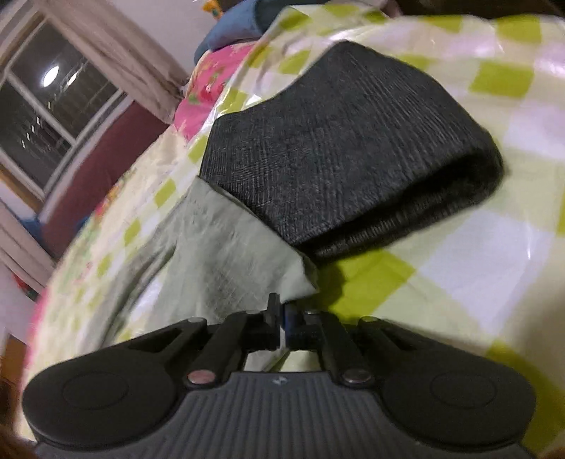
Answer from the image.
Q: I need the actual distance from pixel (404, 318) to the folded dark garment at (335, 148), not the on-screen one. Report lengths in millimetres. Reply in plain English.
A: Estimated: 107 millimetres.
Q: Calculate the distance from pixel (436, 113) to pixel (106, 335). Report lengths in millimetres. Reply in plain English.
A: Estimated: 381 millimetres.
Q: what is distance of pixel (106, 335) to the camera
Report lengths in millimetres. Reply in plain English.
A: That's 256 millimetres.
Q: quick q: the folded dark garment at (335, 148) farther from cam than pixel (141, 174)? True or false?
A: false
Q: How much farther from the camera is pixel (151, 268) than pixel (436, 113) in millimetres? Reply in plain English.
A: That's about 175 millimetres.
